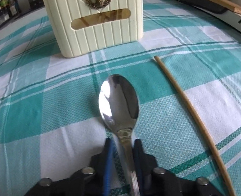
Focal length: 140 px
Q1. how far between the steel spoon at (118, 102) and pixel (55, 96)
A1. In the real scene, the steel spoon at (118, 102) and pixel (55, 96) are separated by 0.091 m, point to point.

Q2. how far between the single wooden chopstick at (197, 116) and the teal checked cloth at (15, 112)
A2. In the real scene, the single wooden chopstick at (197, 116) and the teal checked cloth at (15, 112) are separated by 0.239 m, point to point.

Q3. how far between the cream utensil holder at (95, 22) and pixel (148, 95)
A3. In the real scene, the cream utensil holder at (95, 22) and pixel (148, 95) are separated by 0.144 m, point to point.

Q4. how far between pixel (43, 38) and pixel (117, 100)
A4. In the real scene, pixel (43, 38) and pixel (117, 100) are separated by 0.330 m, point to point.

